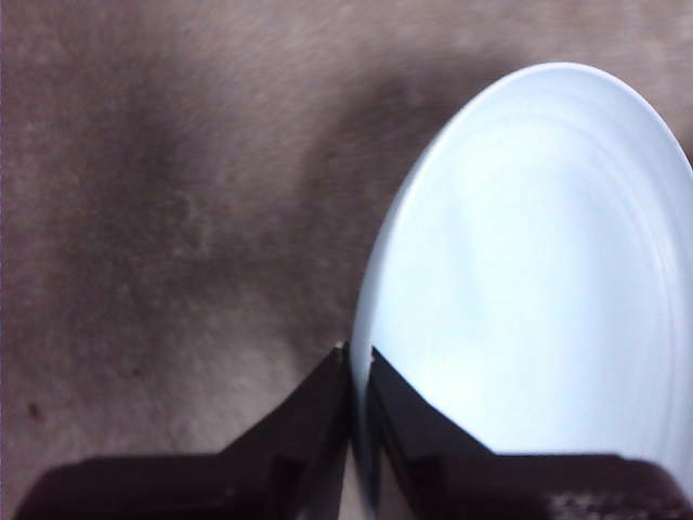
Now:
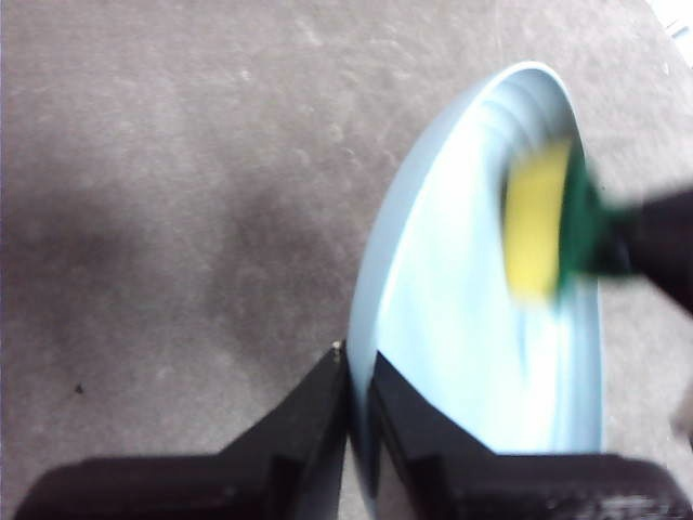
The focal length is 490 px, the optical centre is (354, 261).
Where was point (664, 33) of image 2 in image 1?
out of view
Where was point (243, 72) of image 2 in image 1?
out of view
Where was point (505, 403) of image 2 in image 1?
out of view
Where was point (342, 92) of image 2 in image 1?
out of view
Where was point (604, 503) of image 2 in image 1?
on the gripper
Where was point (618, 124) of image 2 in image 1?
out of view
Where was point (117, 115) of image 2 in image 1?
out of view
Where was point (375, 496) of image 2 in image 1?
on the gripper
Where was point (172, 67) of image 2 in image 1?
out of view
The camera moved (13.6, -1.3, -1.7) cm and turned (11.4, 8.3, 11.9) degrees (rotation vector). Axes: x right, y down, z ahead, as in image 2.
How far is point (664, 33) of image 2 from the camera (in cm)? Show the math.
In image 1: out of view, so can't triangulate
Depth by eye ≈ 76.9 cm
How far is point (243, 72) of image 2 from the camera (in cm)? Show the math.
In image 1: out of view, so can't triangulate
Depth by eye ≈ 33.7 cm
